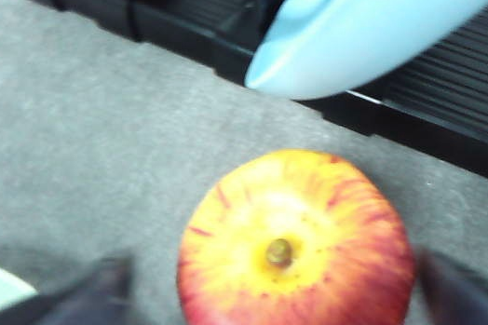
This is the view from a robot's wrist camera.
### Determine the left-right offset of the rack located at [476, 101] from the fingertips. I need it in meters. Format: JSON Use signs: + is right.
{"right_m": 0.09}

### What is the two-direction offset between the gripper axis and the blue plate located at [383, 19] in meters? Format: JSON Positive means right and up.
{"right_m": 0.02, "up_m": 0.07}

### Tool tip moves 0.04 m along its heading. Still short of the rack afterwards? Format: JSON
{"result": true}

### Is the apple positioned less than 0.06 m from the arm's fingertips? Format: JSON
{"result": true}

